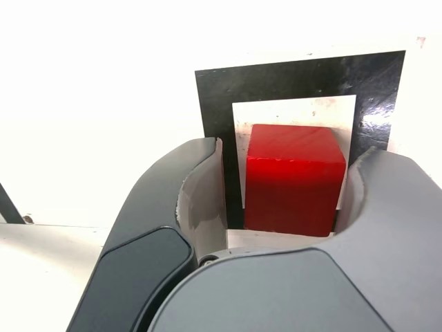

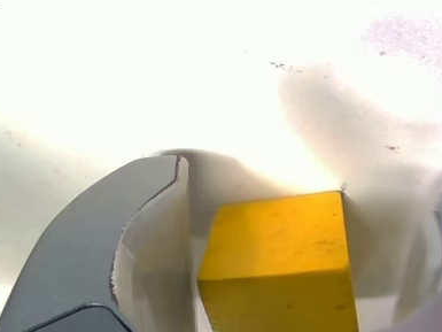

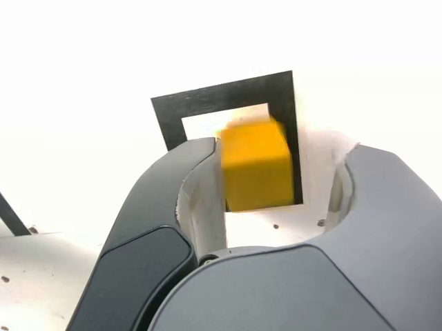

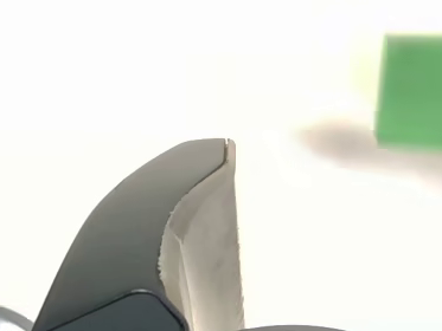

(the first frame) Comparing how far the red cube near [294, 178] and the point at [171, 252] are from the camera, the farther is the red cube near [294, 178].
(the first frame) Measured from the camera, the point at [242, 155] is 158mm away.
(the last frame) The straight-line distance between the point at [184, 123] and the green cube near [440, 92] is 127mm.
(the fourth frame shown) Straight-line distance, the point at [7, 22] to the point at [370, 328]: 267mm.
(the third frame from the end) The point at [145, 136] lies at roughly 148mm from the camera.
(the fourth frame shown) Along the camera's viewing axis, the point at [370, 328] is 261mm out.
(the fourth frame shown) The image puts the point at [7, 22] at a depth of 259mm.
